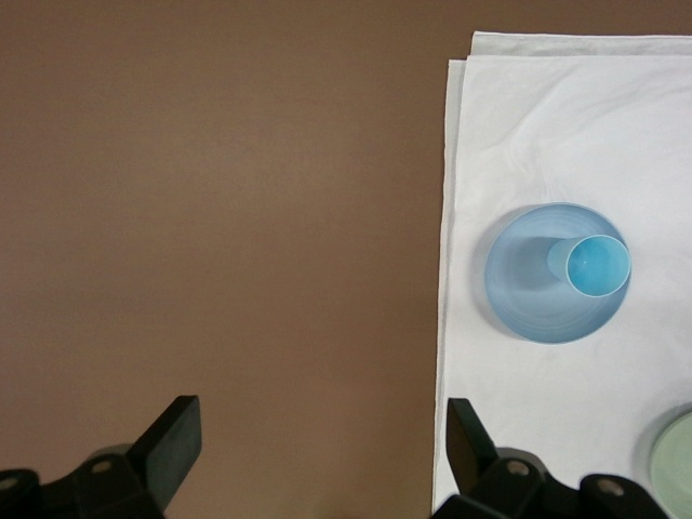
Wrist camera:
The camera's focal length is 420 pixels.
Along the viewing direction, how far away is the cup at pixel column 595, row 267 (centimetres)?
roughly 54.6 cm
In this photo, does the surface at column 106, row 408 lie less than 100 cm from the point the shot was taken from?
yes
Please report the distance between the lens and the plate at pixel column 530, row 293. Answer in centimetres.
roughly 58.9 cm
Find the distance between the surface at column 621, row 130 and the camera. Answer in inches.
roughly 21.8 in
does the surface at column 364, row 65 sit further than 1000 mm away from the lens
no
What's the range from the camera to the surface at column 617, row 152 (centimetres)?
roughly 55.9 cm
